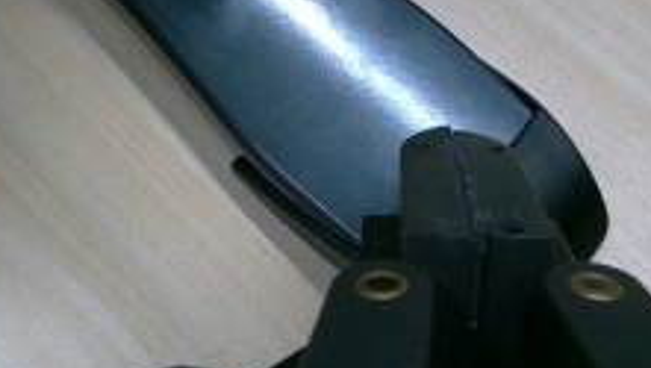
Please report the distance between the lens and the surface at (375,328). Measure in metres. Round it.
0.06 metres

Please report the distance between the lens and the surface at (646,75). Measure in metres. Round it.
0.14 metres

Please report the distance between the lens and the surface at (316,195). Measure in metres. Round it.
0.11 metres

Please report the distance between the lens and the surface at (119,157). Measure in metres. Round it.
0.14 metres

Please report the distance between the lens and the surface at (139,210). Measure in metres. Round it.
0.13 metres

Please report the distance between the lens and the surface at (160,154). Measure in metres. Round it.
0.13 metres

